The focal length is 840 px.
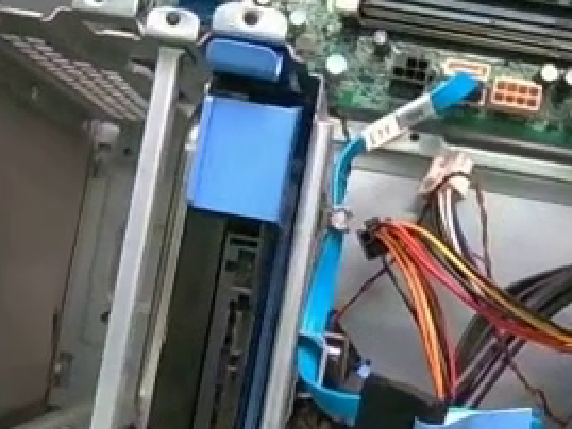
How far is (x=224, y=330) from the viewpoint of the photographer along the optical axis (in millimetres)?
200

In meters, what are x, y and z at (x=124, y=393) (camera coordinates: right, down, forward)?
(-0.039, 0.043, 0.202)

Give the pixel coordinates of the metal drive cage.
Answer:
(96, 289)

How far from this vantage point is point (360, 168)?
13.93 inches

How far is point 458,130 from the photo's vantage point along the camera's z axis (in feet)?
1.127

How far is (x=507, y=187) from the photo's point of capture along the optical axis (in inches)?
13.54

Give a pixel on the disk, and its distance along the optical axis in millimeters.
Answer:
[217,342], 200 millimeters

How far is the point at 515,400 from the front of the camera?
339mm

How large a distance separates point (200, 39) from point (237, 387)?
0.083 metres

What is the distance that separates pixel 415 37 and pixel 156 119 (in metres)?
0.166

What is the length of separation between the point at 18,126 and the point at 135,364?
0.358ft

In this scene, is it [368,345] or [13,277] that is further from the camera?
[368,345]

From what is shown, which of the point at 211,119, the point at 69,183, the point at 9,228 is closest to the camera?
the point at 211,119

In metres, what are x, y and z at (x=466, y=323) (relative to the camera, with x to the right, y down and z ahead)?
(0.069, 0.042, 0.316)

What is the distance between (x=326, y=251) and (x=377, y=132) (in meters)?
0.045

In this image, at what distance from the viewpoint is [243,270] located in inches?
7.91

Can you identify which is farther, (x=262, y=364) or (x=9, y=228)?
(x=9, y=228)

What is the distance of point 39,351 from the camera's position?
0.323 meters

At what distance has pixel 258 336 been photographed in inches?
7.93
